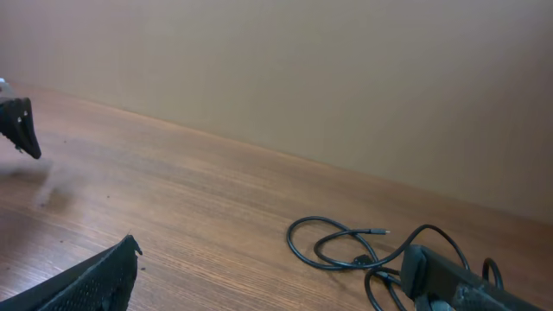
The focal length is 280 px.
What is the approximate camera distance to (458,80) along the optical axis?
1.702 ft

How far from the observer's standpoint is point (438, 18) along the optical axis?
0.49 m

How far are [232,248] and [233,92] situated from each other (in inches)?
14.95

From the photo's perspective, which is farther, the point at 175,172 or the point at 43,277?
the point at 175,172

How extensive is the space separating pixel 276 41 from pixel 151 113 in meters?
0.36

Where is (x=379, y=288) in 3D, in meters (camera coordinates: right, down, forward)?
(0.128, 0.162, 0.337)

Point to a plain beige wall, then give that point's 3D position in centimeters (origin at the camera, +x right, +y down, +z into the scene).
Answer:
(301, 69), at (5.8, -17.5, 57.6)

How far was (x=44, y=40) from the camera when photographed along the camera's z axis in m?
0.69

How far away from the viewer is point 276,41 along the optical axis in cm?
56.8

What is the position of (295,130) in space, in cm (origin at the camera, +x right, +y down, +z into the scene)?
(5.0, -5.5, 62.7)

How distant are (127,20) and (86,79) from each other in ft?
0.66

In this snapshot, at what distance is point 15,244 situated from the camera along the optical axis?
29.9 cm

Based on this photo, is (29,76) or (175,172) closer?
(175,172)

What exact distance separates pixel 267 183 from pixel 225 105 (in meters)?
0.24

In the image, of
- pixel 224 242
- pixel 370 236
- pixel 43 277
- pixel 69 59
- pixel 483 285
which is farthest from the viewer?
pixel 69 59

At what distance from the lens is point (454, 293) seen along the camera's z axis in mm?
71

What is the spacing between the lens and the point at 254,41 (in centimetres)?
57.8

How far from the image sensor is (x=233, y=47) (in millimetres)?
593
